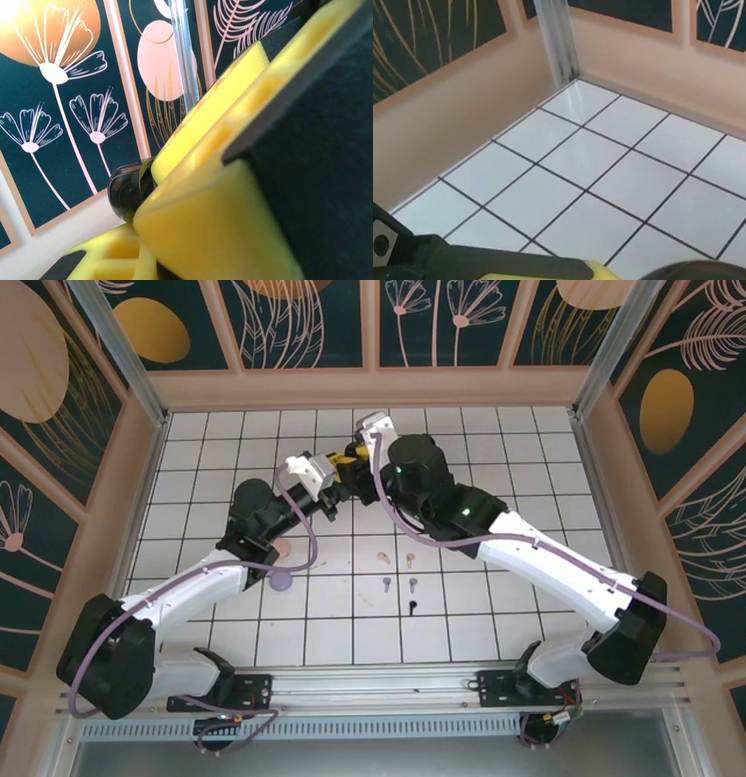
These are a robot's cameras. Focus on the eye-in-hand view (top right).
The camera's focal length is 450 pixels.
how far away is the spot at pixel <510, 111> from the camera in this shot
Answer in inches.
Roughly 31.0 inches from the viewpoint.
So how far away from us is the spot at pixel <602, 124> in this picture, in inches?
The spot at pixel <602, 124> sits about 27.8 inches away.
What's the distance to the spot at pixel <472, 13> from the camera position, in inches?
28.4 inches from the camera.
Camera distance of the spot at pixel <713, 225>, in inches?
20.1 inches or so.
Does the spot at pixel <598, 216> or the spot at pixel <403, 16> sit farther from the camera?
That would be the spot at pixel <403, 16>.
